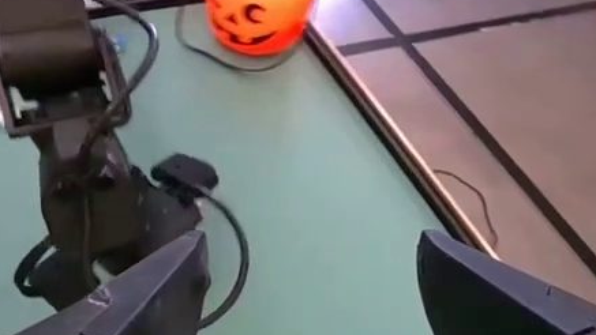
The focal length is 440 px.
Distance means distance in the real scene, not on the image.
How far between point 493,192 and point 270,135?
1.437 m

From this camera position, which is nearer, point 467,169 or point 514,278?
point 514,278

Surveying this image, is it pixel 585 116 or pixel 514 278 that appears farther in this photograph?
pixel 585 116

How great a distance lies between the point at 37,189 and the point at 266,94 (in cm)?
33.0

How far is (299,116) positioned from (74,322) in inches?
23.37

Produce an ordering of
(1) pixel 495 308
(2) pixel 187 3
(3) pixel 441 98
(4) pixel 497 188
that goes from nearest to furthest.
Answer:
(1) pixel 495 308 → (2) pixel 187 3 → (4) pixel 497 188 → (3) pixel 441 98

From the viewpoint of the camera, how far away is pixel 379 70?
2095 millimetres

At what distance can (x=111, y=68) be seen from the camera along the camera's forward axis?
0.996 feet

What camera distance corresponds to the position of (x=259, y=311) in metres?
0.472

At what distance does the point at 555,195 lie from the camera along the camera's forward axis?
1846 millimetres

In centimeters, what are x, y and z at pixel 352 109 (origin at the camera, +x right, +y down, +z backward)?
(8.1, -8.6, -67.3)

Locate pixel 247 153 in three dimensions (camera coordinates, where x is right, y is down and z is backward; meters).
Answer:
(-0.068, -0.019, -0.591)

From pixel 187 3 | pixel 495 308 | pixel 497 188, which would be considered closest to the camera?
pixel 495 308

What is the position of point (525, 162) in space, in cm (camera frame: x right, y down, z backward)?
(96.5, -1.9, -192.4)

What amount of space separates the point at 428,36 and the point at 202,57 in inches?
75.16

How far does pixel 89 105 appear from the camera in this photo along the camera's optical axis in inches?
11.60

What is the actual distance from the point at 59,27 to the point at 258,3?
35.9cm

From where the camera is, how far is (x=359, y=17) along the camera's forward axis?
2.317 metres

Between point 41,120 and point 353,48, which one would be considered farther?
point 353,48

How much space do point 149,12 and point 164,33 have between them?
0.178 feet

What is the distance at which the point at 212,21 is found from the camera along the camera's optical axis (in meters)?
0.684

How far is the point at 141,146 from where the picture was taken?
566mm

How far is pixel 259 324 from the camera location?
463 millimetres
